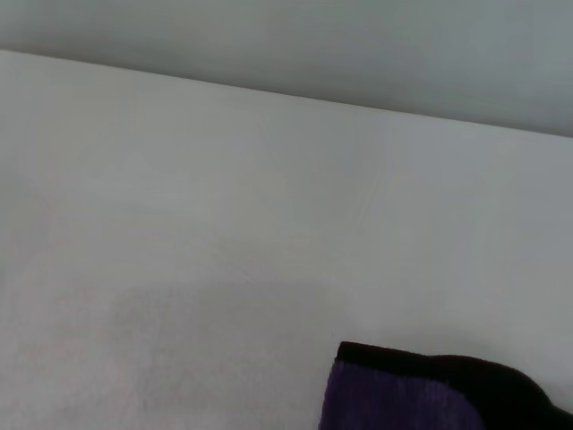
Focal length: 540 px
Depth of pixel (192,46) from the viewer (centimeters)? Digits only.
41.7
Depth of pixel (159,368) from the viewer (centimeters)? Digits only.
26.6
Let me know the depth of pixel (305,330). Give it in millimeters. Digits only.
274
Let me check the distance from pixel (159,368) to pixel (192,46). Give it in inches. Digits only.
10.0
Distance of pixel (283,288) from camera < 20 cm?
no
